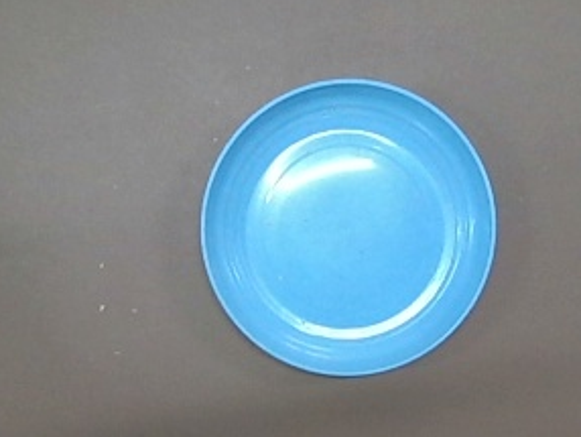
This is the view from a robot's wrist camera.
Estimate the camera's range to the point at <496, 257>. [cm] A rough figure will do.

56

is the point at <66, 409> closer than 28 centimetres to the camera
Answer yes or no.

No.

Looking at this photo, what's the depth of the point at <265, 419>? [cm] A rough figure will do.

55

